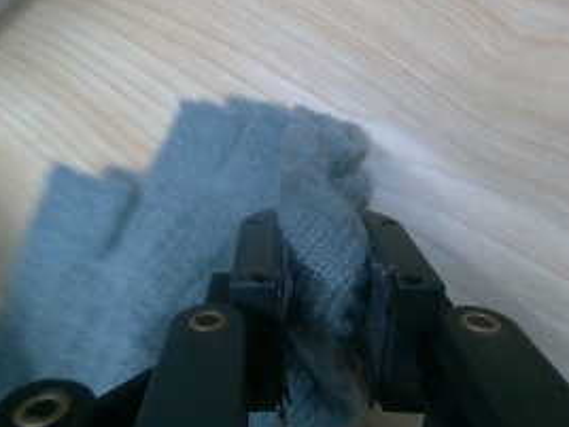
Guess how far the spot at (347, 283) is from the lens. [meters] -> 0.087 meters
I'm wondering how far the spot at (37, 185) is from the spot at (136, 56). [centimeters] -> 6.2 centimeters
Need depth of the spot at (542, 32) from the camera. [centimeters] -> 14.4 centimeters
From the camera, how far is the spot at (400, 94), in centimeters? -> 14.6 centimeters
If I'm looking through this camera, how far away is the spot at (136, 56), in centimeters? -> 17.8 centimeters
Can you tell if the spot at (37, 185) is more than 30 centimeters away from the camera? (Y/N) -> N
